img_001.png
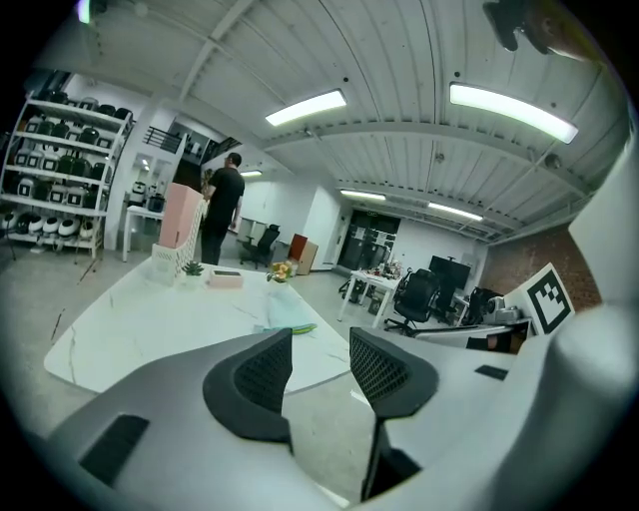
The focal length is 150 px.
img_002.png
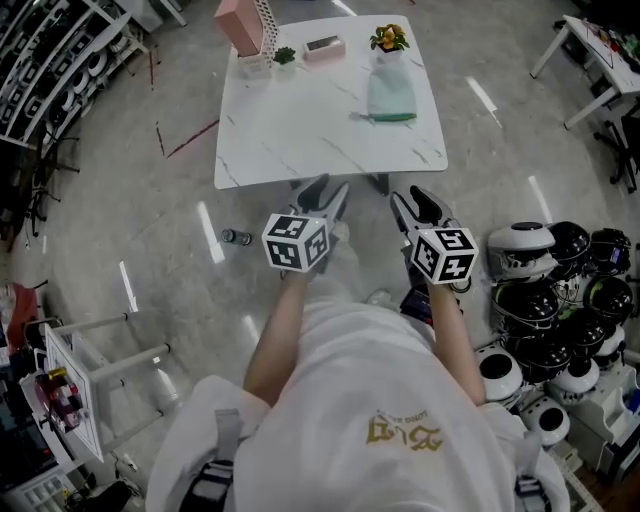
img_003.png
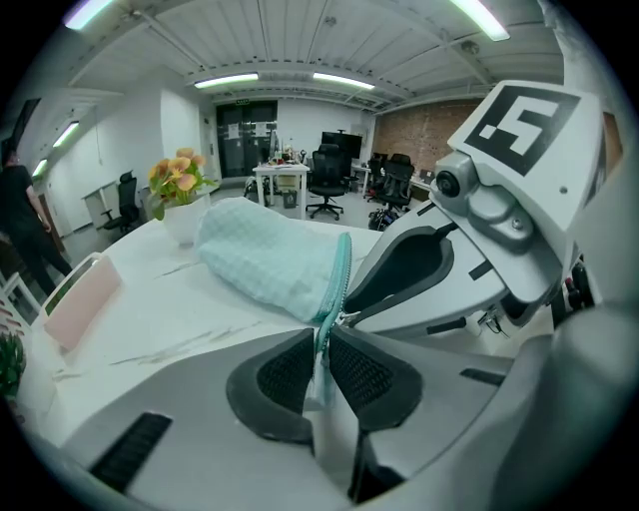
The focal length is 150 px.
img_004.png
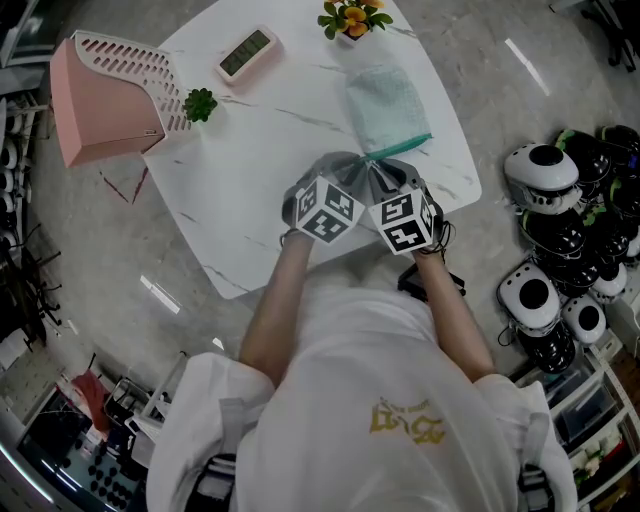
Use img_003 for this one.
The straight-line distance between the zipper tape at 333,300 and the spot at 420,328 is 0.07 m.
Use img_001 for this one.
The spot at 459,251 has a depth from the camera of 3.44 m.
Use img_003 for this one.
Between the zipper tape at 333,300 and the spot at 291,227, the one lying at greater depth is the spot at 291,227.
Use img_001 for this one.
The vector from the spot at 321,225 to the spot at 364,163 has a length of 1.96 m.
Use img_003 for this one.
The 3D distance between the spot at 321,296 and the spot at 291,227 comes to 0.12 m.
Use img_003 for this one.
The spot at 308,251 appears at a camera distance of 0.18 m.
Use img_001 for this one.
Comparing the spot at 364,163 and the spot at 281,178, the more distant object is the spot at 281,178.
